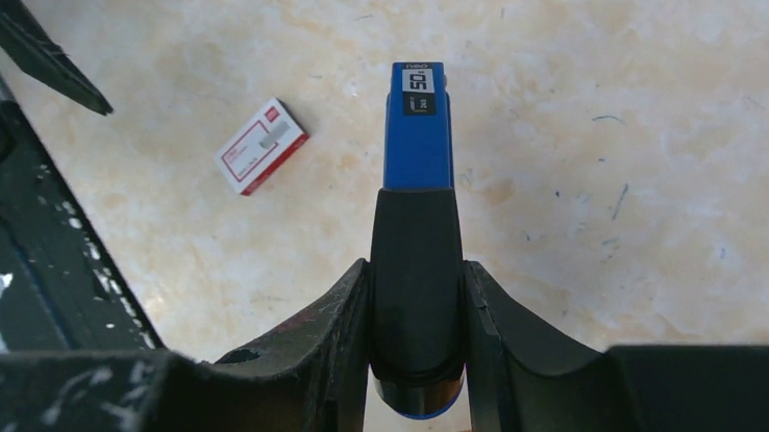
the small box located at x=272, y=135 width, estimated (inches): 1.6
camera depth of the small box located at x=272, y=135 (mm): 333
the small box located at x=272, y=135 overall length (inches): 2.7
